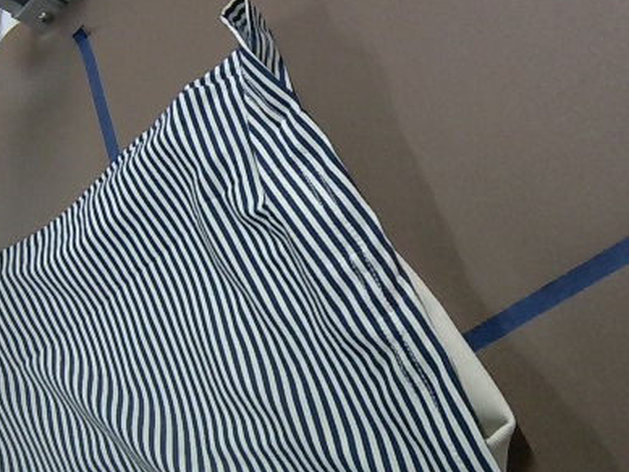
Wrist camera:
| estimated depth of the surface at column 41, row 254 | 50.3 cm |
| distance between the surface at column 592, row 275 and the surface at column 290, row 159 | 16.2 cm |
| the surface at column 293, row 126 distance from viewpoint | 38.3 cm |
